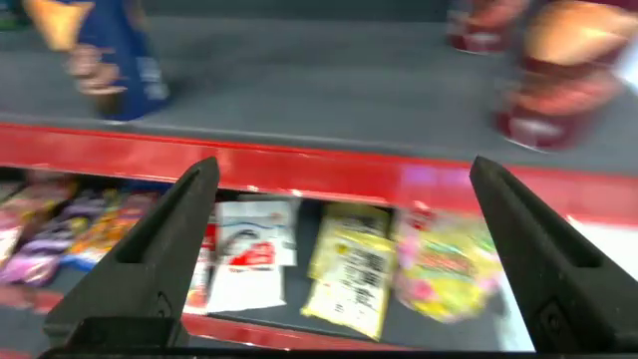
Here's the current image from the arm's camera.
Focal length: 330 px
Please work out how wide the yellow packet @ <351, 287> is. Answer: About 4.7 in.
